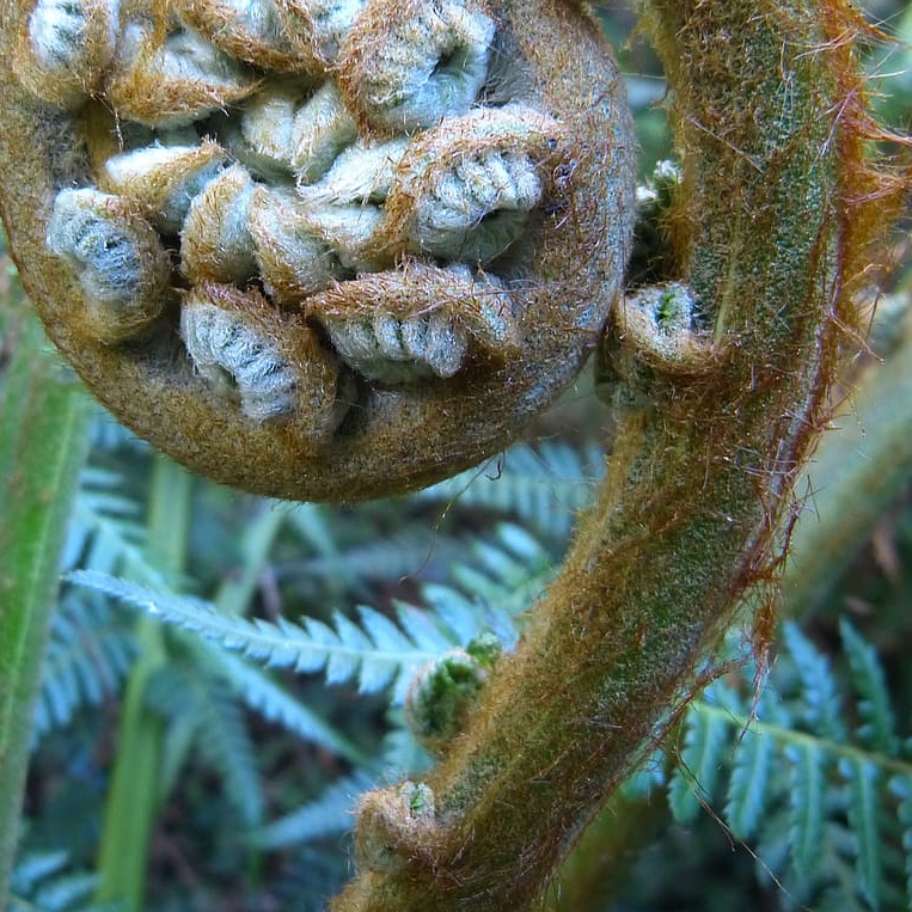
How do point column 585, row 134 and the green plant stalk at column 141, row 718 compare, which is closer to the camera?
point column 585, row 134
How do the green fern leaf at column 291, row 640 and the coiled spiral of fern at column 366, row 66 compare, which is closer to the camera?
coiled spiral of fern
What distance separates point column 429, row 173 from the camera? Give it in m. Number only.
0.231
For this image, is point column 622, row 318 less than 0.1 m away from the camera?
no
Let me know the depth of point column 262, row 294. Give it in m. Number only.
0.243
